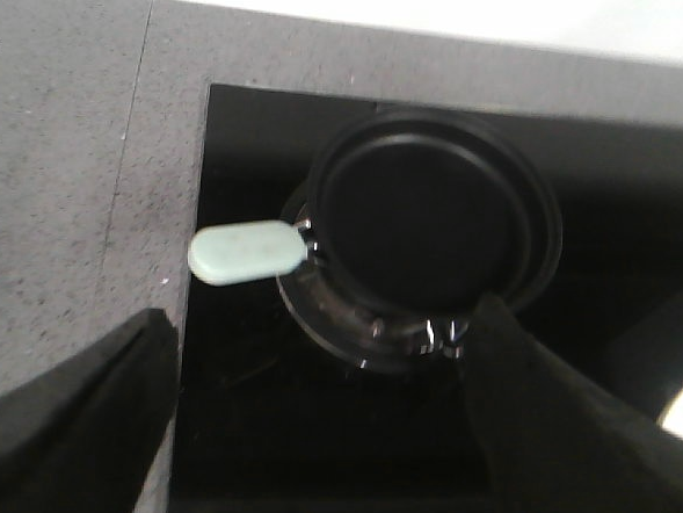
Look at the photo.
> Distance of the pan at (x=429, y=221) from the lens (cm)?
38.1 cm
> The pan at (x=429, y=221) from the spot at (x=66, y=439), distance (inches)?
12.8 in
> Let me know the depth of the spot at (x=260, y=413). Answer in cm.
37.3 cm
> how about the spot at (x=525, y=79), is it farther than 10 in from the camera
Yes
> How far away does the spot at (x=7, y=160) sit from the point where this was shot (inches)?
16.9 in
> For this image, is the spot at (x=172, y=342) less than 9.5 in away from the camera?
Yes
